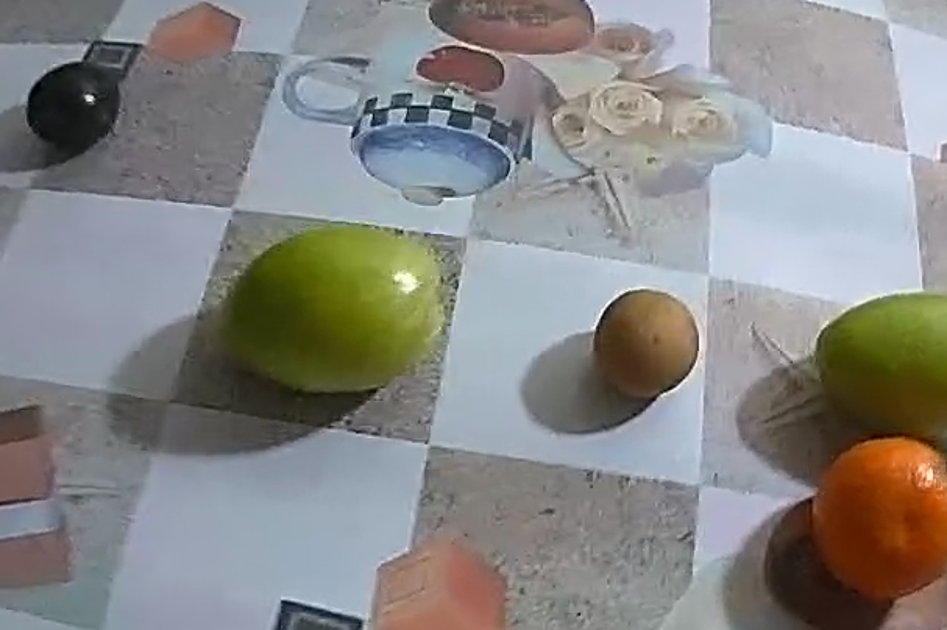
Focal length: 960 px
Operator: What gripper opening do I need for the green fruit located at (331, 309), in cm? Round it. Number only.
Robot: 5
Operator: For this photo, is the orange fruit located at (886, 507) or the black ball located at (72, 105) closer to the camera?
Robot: orange fruit
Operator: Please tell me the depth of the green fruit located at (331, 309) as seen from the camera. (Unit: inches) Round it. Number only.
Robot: 8
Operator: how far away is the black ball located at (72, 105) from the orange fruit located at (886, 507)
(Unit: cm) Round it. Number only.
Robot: 24
